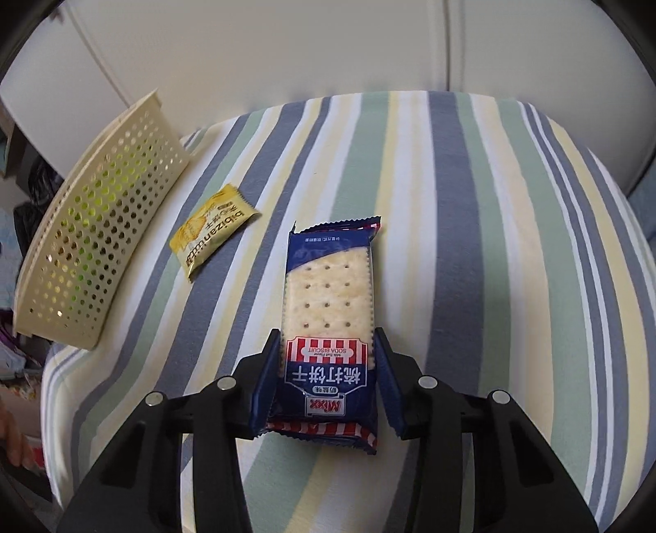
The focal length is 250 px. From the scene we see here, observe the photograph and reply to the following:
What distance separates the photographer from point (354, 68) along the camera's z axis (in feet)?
0.68

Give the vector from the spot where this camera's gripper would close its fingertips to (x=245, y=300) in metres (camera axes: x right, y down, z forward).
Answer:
(-0.053, -0.018, 0.023)

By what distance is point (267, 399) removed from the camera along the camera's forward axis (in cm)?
8.3

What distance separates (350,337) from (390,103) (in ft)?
0.73

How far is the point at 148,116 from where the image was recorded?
167 mm

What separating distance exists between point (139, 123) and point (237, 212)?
15.4 centimetres

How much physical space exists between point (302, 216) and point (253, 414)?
131mm

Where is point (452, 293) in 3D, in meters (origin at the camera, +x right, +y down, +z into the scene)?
(0.067, 0.012, 0.125)

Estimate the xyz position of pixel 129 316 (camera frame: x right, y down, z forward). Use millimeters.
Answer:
(-181, 41, 176)

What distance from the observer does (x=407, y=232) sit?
0.477 ft

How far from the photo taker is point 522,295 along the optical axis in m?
0.11

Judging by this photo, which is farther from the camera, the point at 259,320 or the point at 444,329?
the point at 259,320

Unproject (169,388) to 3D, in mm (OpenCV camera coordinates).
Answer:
(-110, 81, 137)

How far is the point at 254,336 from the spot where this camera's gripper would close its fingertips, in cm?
4.6

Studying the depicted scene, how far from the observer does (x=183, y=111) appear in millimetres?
263

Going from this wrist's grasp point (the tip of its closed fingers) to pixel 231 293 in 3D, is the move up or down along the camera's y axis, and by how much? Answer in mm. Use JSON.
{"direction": "up", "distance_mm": 22}

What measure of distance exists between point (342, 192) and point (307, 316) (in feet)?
0.31

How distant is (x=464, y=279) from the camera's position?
0.13 meters

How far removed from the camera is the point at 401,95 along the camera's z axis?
20.6 centimetres

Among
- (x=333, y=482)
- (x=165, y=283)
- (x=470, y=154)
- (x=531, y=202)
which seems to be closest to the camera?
(x=333, y=482)

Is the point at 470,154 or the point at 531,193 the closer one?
the point at 531,193

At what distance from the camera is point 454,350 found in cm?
11.3

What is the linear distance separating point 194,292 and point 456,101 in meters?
0.29

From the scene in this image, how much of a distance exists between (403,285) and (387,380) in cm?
6.0

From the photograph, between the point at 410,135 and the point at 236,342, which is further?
the point at 410,135

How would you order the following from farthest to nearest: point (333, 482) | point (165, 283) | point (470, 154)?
point (165, 283) > point (470, 154) > point (333, 482)

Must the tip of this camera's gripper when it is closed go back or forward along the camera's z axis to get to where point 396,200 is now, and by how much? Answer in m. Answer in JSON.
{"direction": "forward", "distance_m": 0.028}
